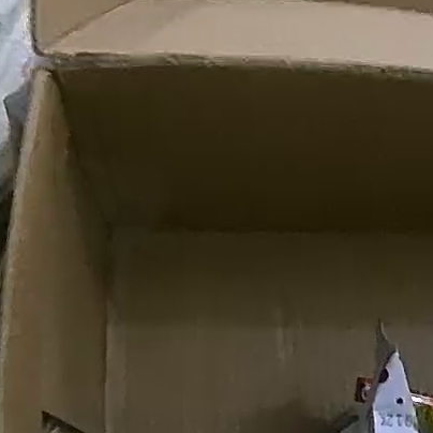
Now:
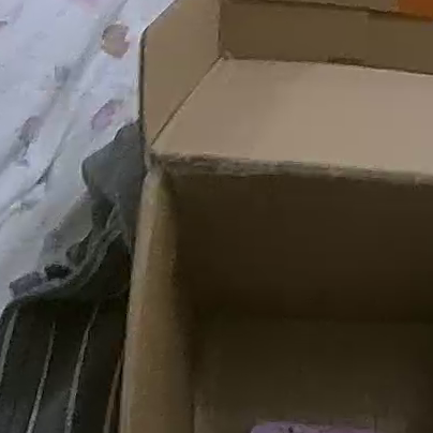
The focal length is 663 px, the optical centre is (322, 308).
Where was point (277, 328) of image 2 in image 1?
[187, 242]
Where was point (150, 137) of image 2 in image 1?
[42, 44]
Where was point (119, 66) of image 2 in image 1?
hidden
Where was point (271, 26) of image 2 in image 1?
out of view
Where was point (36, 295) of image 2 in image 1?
out of view
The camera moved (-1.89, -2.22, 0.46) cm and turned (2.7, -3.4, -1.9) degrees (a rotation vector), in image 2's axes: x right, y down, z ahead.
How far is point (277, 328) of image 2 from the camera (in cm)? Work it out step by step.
Match in image 1: (187, 242)
Lens distortion: small
With the camera's turn undone = (187, 242) rotated by (-2.7, 3.4, 1.9) degrees = (230, 270)
Disparity in y = 270 − 328 = -58 px
Pixels from centre = 270 − 308 = -38 px
Depth = (focal length × move down − pixels from centre × move ahead) ÷ disparity = (663 × (-2.22) − (-38) × 0.46) ÷ (-58) = (-1471.86 − (-17.48)) ÷ (-58) = -1454.38 ÷ (-58) = 25.1 cm
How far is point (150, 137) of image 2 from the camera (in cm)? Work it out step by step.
Match in image 1: (42, 44)
Lens distortion: too large to triangulate
Depth by eye ≈ 15.1 cm
